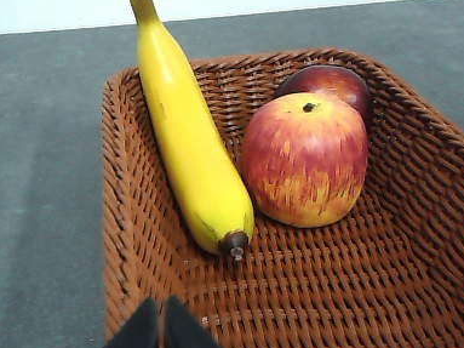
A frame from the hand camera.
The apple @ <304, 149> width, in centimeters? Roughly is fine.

7 centimeters, roughly.

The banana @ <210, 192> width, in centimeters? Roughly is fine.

4 centimeters, roughly.

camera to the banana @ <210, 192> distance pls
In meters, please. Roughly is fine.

Depth: 0.29 meters.

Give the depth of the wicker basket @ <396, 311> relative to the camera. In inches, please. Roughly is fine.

Maybe 10 inches.

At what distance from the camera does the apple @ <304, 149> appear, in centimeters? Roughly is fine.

I'd say 29 centimeters.

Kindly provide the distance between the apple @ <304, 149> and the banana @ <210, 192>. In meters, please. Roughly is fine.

Around 0.05 meters.

